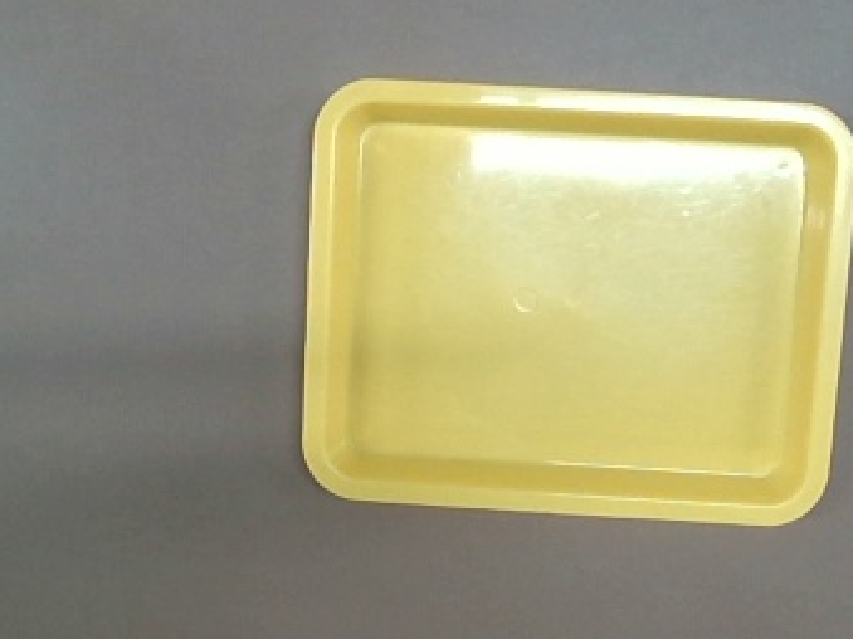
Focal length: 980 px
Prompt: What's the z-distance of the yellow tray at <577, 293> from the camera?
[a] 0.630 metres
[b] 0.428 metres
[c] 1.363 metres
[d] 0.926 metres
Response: [a] 0.630 metres

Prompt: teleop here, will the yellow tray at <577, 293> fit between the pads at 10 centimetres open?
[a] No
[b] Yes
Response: [a] No

